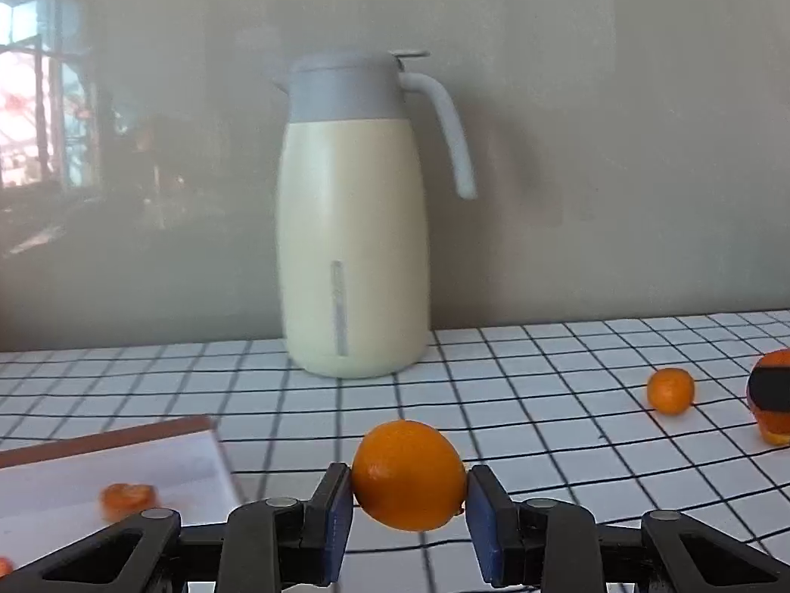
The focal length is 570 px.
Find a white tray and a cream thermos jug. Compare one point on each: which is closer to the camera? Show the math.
White tray: at (32, 500), depth ≈ 28.6 cm
Cream thermos jug: at (353, 226), depth ≈ 43.8 cm
Compare the depths: 28.6 < 43.8
Closer to the camera: white tray
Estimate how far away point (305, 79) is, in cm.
41.5
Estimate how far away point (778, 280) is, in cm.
64.6
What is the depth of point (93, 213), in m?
0.547
